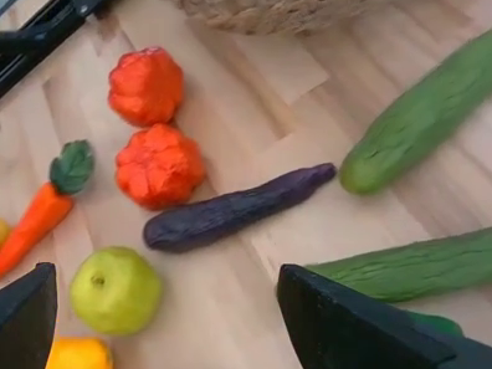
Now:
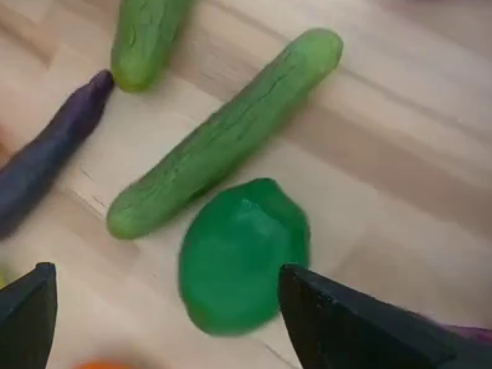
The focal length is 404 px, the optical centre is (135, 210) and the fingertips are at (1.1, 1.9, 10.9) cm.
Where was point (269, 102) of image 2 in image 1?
[485, 257]
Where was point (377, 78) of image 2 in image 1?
out of view
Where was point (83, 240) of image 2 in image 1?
[242, 288]
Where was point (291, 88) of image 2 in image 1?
out of view
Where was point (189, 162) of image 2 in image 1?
[380, 271]
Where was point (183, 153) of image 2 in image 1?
[377, 261]
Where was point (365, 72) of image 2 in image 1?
out of view
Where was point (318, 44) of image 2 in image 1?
out of view
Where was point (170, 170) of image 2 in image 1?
[357, 270]
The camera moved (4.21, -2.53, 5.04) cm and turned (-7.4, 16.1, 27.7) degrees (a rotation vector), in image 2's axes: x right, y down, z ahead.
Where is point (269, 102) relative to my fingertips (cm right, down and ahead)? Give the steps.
Same point in image 1: (485, 257)
Lens distortion: small, but the parallax is too slight for a reliable depth
Depth by eye ≈ 22.4 cm
Right of the camera = (x - centre x) * depth / focal length = (269 - 135) * 22.4 / 404 = 7.4 cm
Down from the camera = (y - centre y) * depth / focal length = (102 - 210) * 22.4 / 404 = -6.0 cm
Offset = (right, down, depth) - fingertips = (7.4, -6.0, 22.4) - (1.1, 1.9, 10.9) = (6.3, -7.9, 11.5) cm
If I closed now, would that point be between the fingertips? no
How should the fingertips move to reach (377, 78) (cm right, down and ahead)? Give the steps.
Same point in image 1: out of view, so can't triangulate
Depth by eye ≈ 23.2 cm
Right of the camera ≈ 14.0 cm
Down from the camera ≈ -7.7 cm
Offset = (right, down, depth) - fingertips = (14.0, -7.7, 23.2) - (1.1, 1.9, 10.9) = (12.9, -9.6, 12.3) cm
If I closed now, would that point be between the fingertips? no
